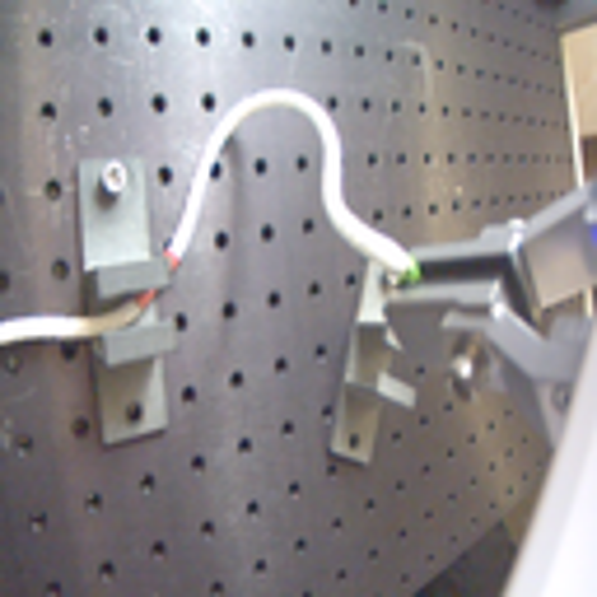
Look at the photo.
Compare pixel [310, 151] with pixel [104, 86]: which one is closer to the camera? Tell me briefly. Looks like pixel [104, 86].
how far away is pixel [370, 352] from the camera in this shot
Tell me briefly. It's about 26.6 centimetres away.
Measured from the camera, is pixel [146, 398] farther than pixel [291, 226]? (Y/N) N
By what amount is pixel [552, 193] deeper than pixel [188, 534]? Tell me briefly. Estimated 19.3 centimetres.
please estimate depth for the grey clip seen at [375, 375]
Tell me briefly. The grey clip seen at [375, 375] sits about 26.6 centimetres away.
